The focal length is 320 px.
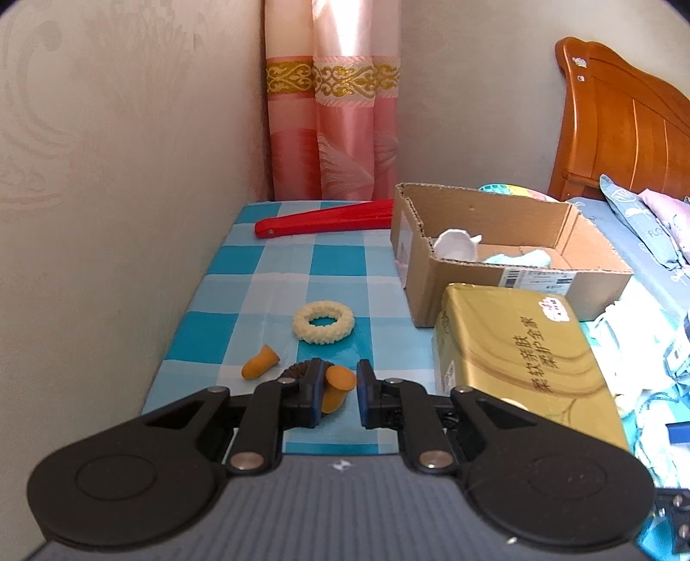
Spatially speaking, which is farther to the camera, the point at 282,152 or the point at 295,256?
the point at 282,152

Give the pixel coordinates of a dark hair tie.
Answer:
(297, 369)

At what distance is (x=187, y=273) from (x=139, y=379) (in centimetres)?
11.6

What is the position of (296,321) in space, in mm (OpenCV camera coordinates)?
(-34, 24, 244)

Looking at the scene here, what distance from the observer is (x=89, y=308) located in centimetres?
14.2

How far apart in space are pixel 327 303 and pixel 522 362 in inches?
6.25

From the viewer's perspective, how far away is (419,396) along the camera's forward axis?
0.298ft

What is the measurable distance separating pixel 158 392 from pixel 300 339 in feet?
0.385

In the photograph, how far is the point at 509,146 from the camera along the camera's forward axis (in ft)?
3.229

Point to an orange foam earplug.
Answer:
(338, 386)

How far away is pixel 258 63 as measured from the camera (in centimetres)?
42.9

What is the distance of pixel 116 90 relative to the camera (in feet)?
0.445

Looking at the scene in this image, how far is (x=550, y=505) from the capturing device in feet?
0.128

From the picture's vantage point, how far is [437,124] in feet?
3.149

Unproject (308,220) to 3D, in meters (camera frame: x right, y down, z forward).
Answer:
(-0.039, -0.083, 0.376)

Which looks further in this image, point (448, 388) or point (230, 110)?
point (230, 110)

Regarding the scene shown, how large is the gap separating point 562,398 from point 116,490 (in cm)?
17.6

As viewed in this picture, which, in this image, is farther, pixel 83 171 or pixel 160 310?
pixel 160 310

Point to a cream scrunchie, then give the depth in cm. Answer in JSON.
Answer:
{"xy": [323, 322], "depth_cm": 25.8}

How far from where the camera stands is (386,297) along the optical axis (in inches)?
11.22
